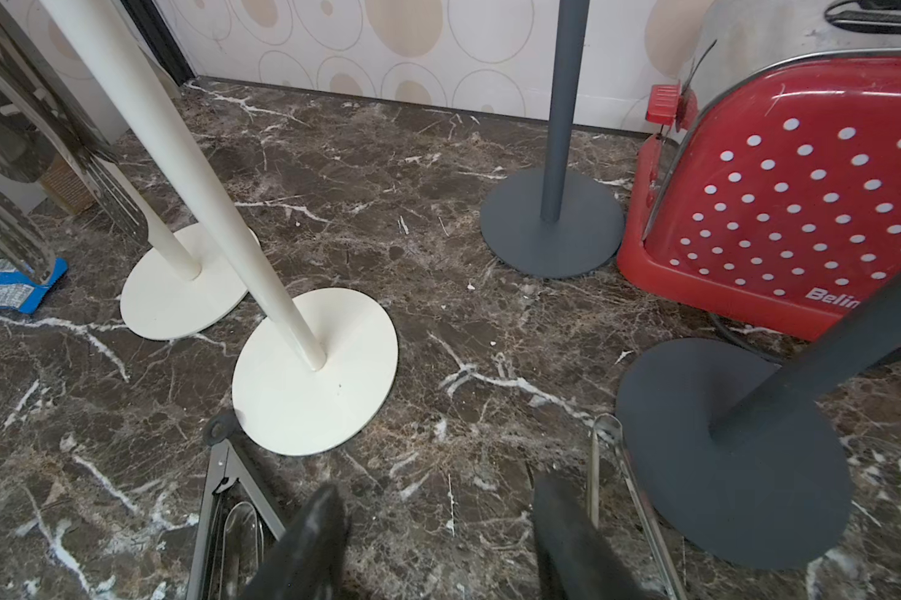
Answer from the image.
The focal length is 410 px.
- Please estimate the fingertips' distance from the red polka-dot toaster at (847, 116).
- Estimated at 26.1 cm.
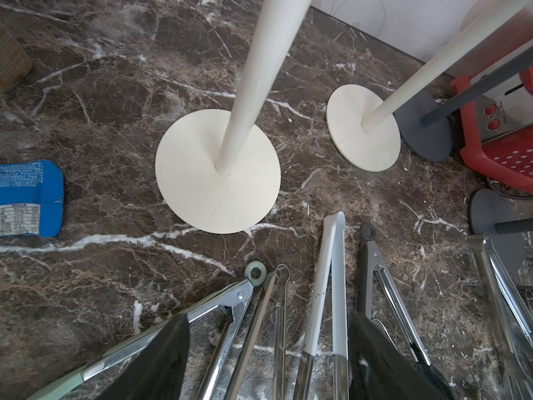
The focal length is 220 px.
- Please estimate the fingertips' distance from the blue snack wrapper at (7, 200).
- Estimated at 22.7 cm.
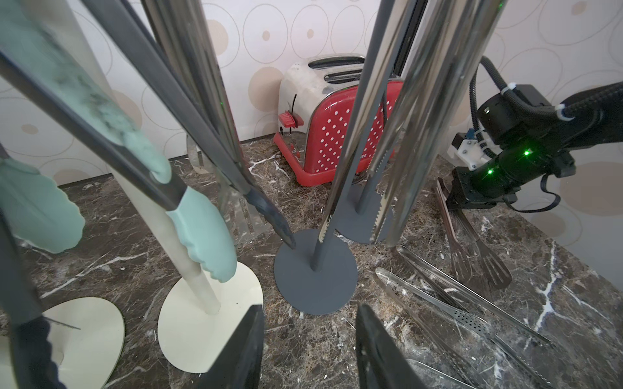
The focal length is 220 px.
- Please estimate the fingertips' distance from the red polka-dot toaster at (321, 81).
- Estimated at 37.7 cm.
